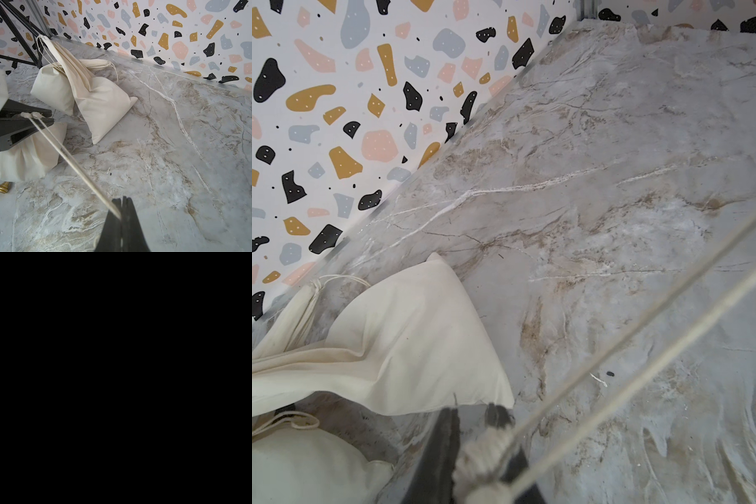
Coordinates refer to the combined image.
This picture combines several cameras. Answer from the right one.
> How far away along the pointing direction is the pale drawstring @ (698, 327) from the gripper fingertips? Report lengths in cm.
13.9 centimeters
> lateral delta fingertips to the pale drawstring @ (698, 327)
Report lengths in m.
right 0.202 meters
